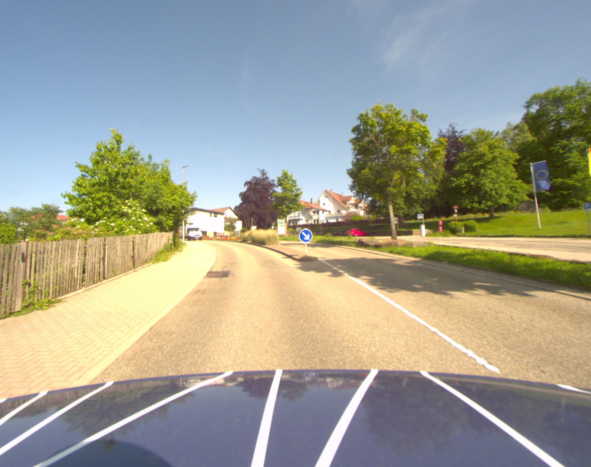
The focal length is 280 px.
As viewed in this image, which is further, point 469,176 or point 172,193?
point 469,176

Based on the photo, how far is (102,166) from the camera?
1246cm

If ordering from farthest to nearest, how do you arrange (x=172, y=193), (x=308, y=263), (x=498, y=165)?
(x=498, y=165), (x=172, y=193), (x=308, y=263)

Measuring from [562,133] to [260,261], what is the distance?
6325cm

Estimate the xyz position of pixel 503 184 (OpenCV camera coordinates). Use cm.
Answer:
(2851, -677, 4052)

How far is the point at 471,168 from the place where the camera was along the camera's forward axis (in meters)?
42.8

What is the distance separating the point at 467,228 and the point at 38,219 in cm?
6941

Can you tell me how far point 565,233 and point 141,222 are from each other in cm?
3539

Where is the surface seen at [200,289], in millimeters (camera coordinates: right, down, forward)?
(-2675, 1562, 7728)

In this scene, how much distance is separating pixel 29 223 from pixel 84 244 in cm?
6141

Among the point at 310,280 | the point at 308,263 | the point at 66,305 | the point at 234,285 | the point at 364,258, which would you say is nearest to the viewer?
the point at 66,305

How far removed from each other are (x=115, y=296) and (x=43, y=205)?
197 ft

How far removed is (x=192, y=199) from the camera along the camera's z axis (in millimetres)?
17087

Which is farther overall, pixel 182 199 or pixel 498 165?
pixel 498 165

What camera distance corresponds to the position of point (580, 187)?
1855 inches

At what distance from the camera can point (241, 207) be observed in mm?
76992

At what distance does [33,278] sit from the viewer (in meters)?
5.04

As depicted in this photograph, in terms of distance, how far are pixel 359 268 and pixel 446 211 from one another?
6879cm

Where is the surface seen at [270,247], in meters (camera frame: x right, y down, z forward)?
(-1.93, 1.01, 20.44)

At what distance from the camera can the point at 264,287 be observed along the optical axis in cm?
783

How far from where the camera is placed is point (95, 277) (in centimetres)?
711

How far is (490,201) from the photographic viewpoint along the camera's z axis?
40.9 m
